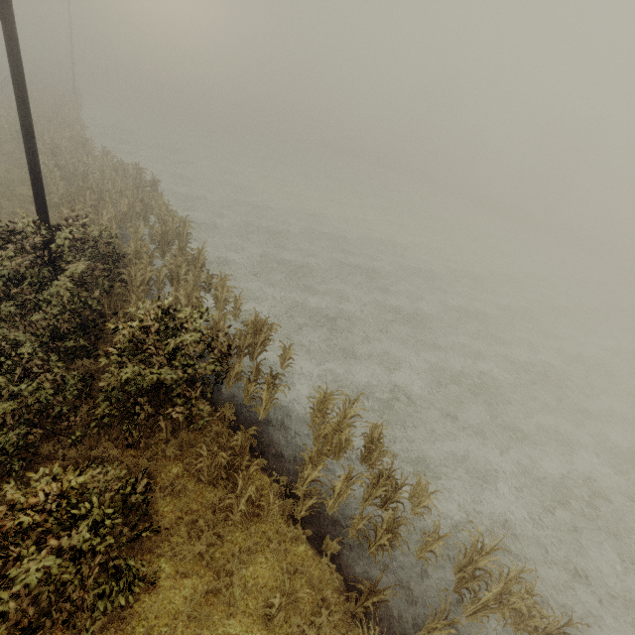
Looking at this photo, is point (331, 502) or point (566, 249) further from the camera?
point (566, 249)

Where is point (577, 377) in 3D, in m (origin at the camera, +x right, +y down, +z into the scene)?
(13.93, 3.21, 16.98)

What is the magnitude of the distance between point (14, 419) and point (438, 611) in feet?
32.2

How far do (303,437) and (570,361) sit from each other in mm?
17257

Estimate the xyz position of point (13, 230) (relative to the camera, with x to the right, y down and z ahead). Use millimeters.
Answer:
(-7494, -2139, 7824)

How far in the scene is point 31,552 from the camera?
417 centimetres

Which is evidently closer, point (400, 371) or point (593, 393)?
point (400, 371)

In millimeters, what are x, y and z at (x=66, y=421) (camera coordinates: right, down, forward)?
(-6017, 2490, 7625)

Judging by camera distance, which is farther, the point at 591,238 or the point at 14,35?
the point at 591,238

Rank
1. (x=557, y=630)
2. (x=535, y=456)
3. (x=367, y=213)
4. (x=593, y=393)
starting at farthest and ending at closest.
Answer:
(x=367, y=213) → (x=593, y=393) → (x=535, y=456) → (x=557, y=630)

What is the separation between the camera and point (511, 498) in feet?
32.3

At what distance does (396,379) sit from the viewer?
12984 millimetres

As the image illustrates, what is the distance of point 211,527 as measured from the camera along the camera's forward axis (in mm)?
6719

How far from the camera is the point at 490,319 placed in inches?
784

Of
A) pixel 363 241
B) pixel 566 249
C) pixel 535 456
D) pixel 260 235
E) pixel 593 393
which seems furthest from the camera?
pixel 566 249

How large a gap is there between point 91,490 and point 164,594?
2.43 m

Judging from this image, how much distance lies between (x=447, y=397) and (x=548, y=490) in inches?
164
